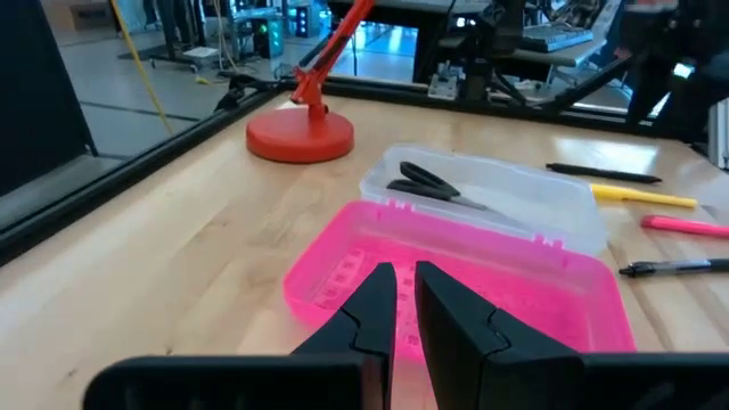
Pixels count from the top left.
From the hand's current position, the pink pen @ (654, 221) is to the right.
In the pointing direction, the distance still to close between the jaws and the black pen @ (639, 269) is 18.9cm.
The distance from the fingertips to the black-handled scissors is 30.4cm.
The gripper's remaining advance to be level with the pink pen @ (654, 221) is 26.4cm.
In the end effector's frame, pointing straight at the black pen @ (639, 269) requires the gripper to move down.
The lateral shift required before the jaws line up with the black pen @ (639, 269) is 22.9cm to the right.
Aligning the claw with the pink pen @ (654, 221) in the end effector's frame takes 29.3cm to the right and 8.9cm down.
